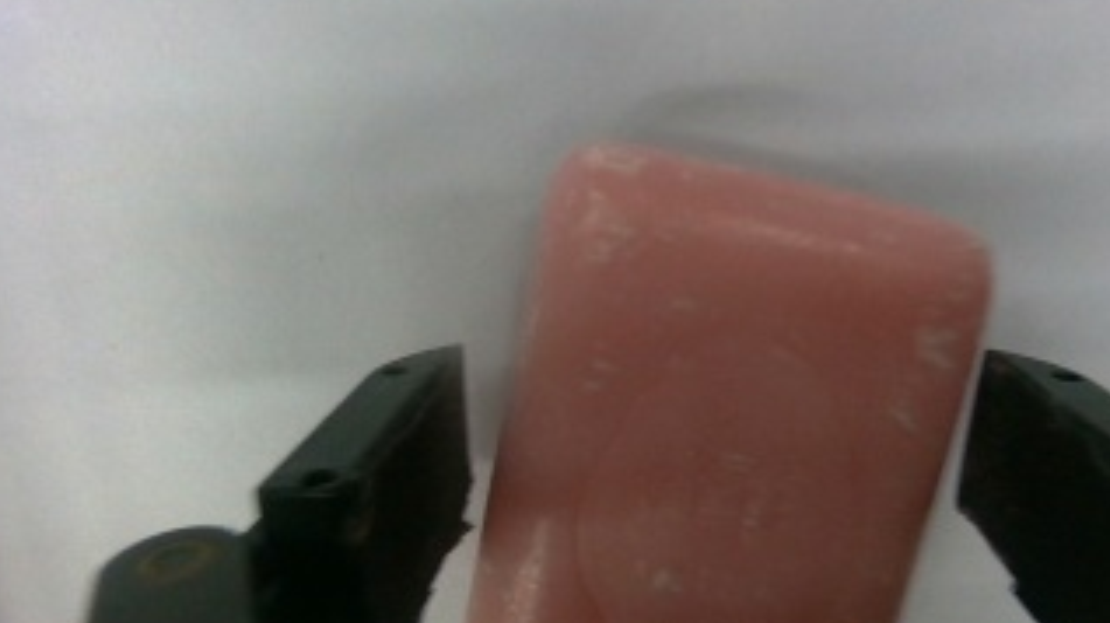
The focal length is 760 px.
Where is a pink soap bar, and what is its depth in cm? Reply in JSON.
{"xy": [758, 309], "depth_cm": 8.5}
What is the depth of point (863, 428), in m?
0.088
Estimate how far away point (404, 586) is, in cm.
7.4
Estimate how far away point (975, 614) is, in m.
0.127
